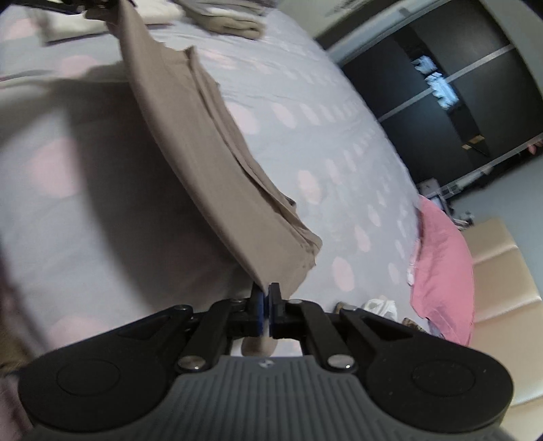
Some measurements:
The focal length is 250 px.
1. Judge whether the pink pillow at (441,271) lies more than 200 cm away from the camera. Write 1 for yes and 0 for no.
0
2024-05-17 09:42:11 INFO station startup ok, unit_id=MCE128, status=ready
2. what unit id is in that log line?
the unit id is MCE128.
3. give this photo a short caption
gripper holding clothing over a bed
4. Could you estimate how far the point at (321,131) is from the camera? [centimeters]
64.0 cm
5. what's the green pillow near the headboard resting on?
it's pink, and it's on the bed
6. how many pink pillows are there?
there's one pink pillow.
